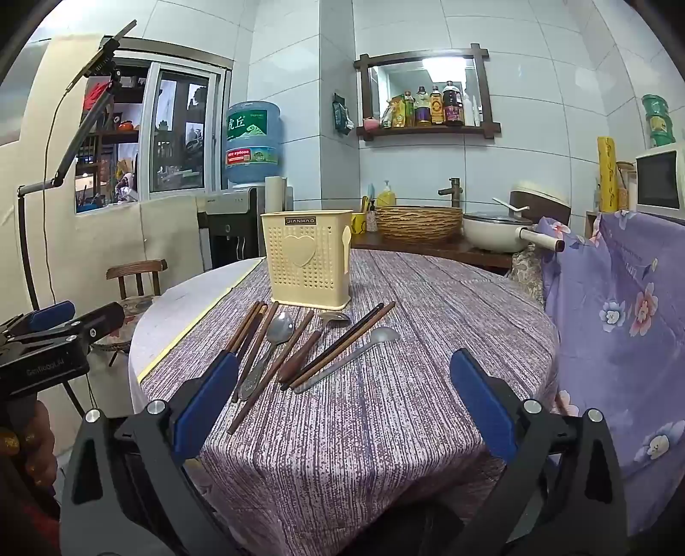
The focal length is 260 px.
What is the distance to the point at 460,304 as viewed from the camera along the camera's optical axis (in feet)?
1.385

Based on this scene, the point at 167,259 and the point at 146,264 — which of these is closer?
the point at 146,264

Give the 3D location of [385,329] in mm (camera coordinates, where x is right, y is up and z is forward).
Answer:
(57, -73, 353)

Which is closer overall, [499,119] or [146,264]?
[146,264]

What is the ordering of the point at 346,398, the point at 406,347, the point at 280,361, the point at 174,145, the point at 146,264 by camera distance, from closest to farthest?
1. the point at 346,398
2. the point at 280,361
3. the point at 406,347
4. the point at 146,264
5. the point at 174,145

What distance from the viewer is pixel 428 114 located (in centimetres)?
108.4

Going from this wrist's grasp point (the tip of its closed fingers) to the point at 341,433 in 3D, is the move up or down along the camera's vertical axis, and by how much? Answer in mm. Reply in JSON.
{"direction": "down", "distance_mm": 89}

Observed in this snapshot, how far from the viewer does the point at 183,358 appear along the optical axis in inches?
10.74

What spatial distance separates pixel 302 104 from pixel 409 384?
124.7 cm

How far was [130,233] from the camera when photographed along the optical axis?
798 millimetres

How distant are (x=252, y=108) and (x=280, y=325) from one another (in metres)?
1.035

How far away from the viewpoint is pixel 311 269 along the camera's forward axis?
0.414 metres

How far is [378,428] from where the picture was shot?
0.185 m

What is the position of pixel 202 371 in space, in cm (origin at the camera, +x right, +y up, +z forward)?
(-15.9, -10.8, 25.3)

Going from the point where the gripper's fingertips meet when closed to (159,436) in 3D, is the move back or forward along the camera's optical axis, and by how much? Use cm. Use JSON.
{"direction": "back", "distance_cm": 8.0}

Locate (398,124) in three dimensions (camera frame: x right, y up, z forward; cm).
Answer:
(28.3, 77.3, 116.7)

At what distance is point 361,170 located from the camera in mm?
1418

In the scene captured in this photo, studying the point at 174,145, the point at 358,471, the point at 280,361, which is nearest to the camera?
the point at 358,471

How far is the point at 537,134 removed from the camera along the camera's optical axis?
908 mm

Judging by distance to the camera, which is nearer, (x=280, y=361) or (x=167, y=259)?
(x=280, y=361)

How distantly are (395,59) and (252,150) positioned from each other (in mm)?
961

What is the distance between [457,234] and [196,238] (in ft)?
4.034

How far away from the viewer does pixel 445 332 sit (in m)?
0.334

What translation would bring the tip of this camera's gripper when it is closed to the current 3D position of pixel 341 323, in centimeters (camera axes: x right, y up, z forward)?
(-0.5, -3.2, 24.8)

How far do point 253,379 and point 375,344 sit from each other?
0.151 metres

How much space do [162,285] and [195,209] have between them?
1.262 ft

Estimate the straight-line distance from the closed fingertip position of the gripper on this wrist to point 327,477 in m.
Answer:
0.106
